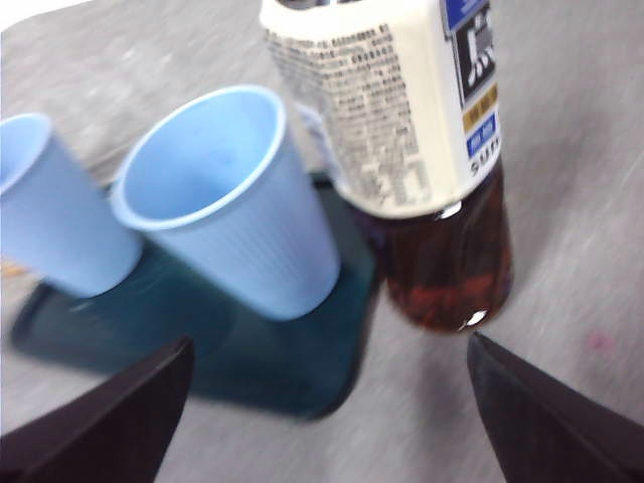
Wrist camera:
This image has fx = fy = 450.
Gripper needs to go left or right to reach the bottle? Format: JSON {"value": "right"}
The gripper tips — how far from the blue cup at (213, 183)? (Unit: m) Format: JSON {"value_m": 0.158}
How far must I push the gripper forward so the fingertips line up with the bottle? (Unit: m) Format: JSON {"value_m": 0.017}
